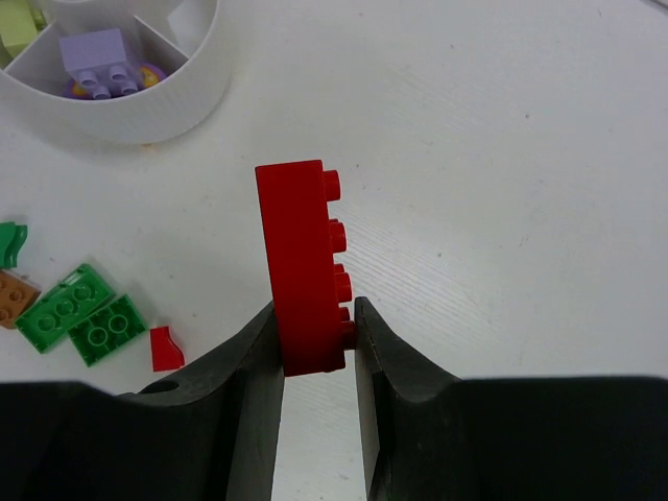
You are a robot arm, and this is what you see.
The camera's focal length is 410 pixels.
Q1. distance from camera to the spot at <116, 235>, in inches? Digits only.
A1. 12.5

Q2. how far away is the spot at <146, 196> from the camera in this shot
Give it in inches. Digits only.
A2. 12.7

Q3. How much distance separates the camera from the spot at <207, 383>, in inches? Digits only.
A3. 3.0

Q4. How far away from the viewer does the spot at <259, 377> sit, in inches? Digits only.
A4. 3.5

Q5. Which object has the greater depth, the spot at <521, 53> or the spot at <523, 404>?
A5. spot at <521, 53>

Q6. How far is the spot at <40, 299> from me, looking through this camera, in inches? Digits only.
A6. 12.1

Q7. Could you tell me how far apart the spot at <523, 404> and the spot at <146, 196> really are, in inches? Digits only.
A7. 13.3

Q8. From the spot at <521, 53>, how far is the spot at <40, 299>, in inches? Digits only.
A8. 17.9

